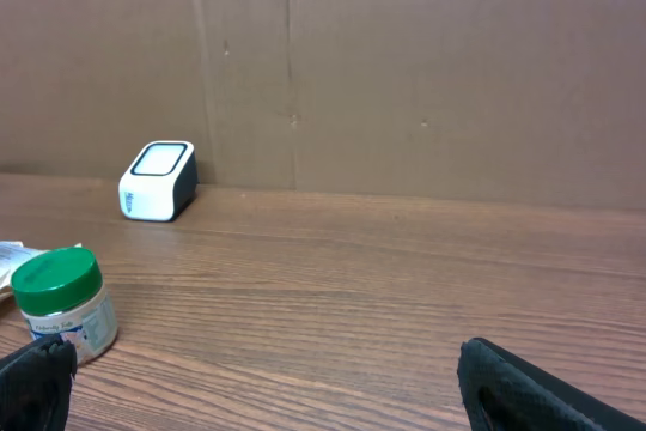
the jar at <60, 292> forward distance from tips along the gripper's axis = 6.8 in
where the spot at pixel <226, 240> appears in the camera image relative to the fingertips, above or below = above
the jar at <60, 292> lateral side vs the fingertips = left
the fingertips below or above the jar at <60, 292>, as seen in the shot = below
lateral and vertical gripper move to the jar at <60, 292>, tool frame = left 6.6 in, then down 4.3 in
